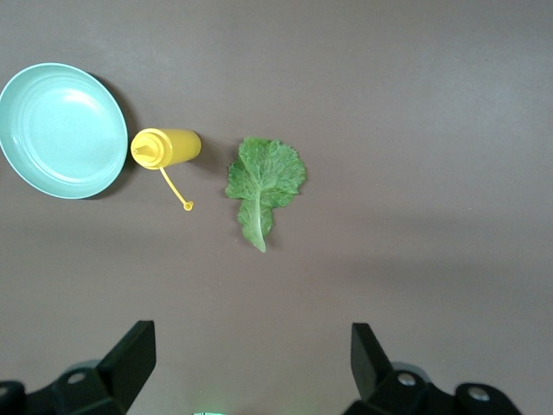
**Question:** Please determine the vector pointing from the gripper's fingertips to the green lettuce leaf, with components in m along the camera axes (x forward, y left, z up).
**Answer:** 0.346, 0.005, 0.115

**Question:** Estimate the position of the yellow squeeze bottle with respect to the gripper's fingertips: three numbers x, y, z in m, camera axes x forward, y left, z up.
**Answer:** 0.210, 0.124, 0.127

